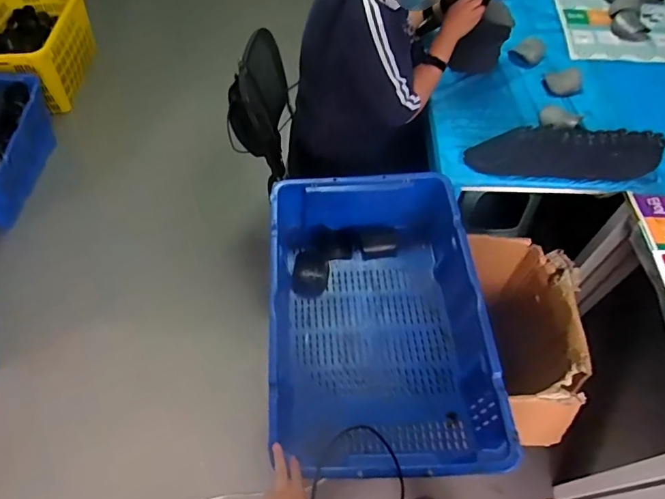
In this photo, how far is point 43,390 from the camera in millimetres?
1794

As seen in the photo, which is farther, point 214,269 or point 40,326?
point 214,269

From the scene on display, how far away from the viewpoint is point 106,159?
7.329ft

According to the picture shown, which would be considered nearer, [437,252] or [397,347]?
[397,347]

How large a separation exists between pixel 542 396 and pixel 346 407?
43.7 cm

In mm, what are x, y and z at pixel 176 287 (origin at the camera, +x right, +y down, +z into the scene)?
(-784, 191, 2196)

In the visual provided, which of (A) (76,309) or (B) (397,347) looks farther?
(A) (76,309)

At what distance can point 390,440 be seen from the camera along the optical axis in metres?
0.95

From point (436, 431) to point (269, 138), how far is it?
956 millimetres

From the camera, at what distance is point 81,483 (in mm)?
1709

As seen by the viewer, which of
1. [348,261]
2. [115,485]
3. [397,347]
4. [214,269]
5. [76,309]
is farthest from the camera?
[214,269]

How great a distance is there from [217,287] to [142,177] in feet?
2.17

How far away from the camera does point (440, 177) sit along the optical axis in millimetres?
1147

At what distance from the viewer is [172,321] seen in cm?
215.8

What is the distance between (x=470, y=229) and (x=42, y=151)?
207.5 centimetres

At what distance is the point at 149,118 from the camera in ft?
7.99

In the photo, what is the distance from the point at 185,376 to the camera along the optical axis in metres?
2.10

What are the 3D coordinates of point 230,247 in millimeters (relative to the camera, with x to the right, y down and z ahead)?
(-522, -9, 2269)

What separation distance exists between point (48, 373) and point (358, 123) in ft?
5.39

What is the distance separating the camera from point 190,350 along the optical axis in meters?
2.15

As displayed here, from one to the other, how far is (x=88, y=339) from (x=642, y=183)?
82.14 inches

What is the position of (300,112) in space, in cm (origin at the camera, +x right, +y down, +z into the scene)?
(-11.5, -46.1, 155.3)

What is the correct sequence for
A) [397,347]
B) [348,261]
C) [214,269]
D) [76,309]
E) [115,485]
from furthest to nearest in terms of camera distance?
[214,269]
[76,309]
[115,485]
[348,261]
[397,347]
